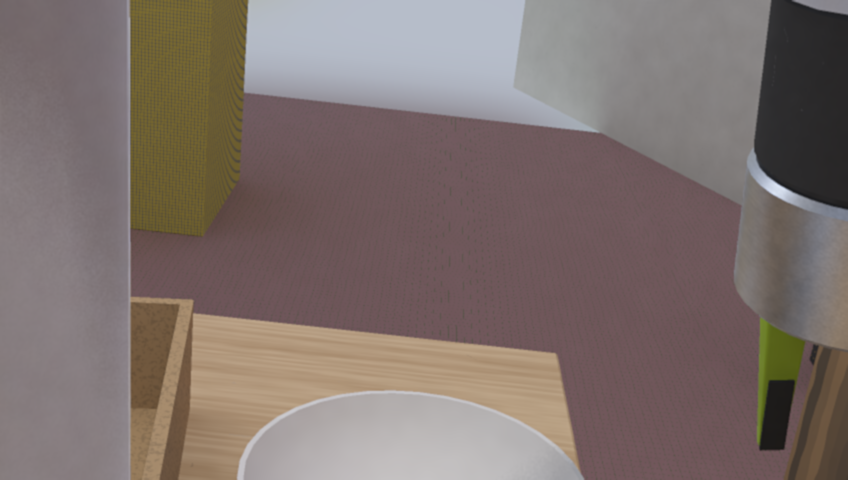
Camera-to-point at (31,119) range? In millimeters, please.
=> 145
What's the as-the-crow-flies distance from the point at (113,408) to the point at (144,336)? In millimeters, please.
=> 476
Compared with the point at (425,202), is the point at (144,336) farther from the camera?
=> No.
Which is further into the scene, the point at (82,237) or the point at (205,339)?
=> point at (205,339)
